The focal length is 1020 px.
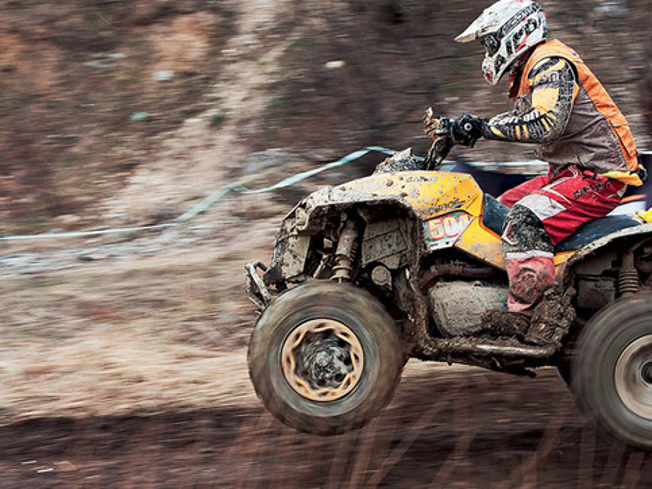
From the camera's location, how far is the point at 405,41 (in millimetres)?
10161

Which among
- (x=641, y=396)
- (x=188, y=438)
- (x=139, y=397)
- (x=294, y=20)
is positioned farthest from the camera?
(x=294, y=20)

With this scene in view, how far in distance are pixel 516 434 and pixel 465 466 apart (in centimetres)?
61

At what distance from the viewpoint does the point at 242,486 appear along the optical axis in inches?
209

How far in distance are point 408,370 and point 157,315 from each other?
3.16 metres

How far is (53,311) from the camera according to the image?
10.1 meters

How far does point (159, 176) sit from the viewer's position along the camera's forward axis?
17086 mm

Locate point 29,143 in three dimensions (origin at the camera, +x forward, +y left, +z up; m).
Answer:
(18.46, 5.28, 1.80)

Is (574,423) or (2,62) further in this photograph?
(2,62)

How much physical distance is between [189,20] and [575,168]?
1587cm

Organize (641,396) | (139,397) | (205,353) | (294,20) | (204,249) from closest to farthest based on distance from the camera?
(641,396), (139,397), (205,353), (204,249), (294,20)

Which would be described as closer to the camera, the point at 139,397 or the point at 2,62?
the point at 139,397

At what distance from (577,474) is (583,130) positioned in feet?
6.01

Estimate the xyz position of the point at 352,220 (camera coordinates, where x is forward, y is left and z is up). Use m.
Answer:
(5.59, -0.15, 0.13)

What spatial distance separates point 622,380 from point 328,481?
1595 millimetres

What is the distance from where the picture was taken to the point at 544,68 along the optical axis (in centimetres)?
537

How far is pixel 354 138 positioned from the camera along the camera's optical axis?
10.7 meters

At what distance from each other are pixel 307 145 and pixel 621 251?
10.4m

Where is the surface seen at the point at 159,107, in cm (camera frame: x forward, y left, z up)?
(1879, 303, 251)

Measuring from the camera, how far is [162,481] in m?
5.50

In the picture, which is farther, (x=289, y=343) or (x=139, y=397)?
(x=139, y=397)

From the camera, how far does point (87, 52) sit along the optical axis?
2017 centimetres

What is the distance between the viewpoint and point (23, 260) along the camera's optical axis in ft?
44.0
